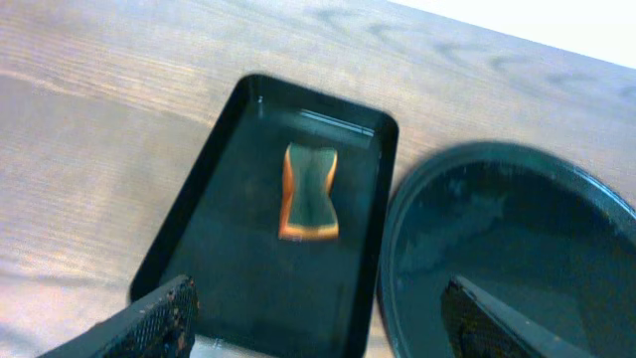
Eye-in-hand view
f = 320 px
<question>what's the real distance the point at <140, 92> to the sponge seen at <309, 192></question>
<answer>About 241 mm</answer>
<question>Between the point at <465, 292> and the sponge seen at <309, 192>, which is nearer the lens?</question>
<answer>The point at <465, 292></answer>
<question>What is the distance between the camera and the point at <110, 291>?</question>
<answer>About 275 mm</answer>
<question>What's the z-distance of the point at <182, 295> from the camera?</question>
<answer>About 89 mm</answer>
